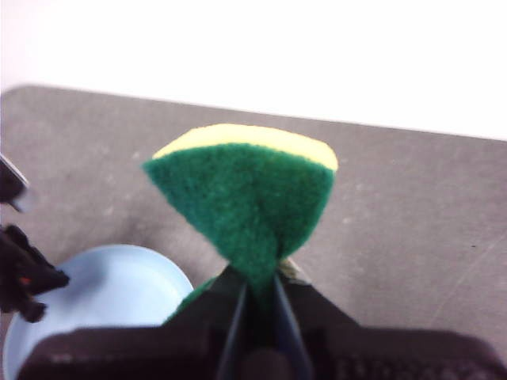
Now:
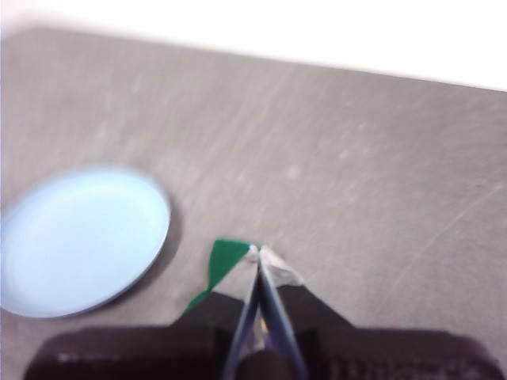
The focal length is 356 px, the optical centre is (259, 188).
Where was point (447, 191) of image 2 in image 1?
[446, 254]
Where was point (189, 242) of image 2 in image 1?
hidden
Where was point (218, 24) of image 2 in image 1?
[210, 81]
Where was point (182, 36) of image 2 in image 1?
[175, 93]
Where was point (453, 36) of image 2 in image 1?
[436, 92]
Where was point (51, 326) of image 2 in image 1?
out of view
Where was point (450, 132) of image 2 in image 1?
[441, 188]
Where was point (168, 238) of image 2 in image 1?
hidden
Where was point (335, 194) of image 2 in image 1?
[343, 264]
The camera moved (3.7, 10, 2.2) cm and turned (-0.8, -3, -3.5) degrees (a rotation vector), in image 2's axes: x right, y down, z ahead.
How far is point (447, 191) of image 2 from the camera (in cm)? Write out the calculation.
Same point in image 1: (446, 254)
Lens distortion: small
Without the rotation = (446, 254) rotated by (0.8, 3, 3.5) degrees = (465, 263)
Shift in y = 263 - 191 = 72 px
Pixels from centre = 263 - 188 = 75 px
Depth = (focal length × move down - pixels from centre × move ahead) / shift = (356 × 10 - 75 × 2.2) / 72 = (3560 - 165) / 72 = 3395 / 72 = 47.2 cm
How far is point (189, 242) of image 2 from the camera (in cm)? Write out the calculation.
Same point in image 1: hidden, so can't triangulate
Estimated depth ≈ 42.6 cm
